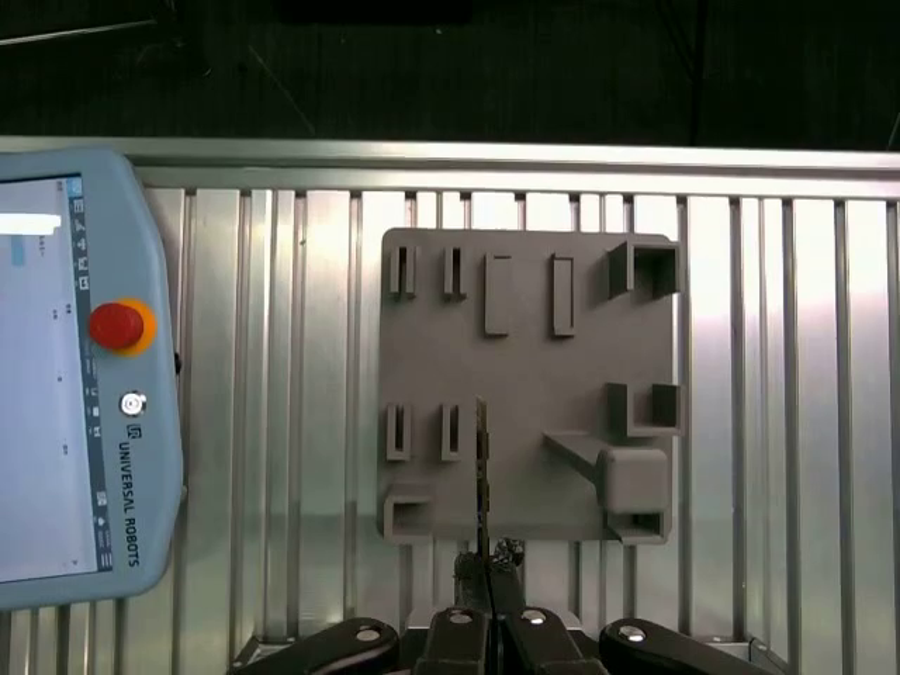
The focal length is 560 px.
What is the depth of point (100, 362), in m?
0.36
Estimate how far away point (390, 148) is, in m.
0.40
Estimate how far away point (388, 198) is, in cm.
39.9
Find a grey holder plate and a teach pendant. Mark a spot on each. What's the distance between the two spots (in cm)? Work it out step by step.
Grey holder plate: pixel (535, 422), depth ~ 39.0 cm
Teach pendant: pixel (71, 380), depth ~ 35.8 cm
Difference in the image plane ~ 30.8 cm
Depth difference = 39.0 - 35.8 = 3.2 cm
Total distance = sqrt(difference in the image plane**2 + depth difference**2) = sqrt(30.8**2 + 3.2**2) = 31.0 cm
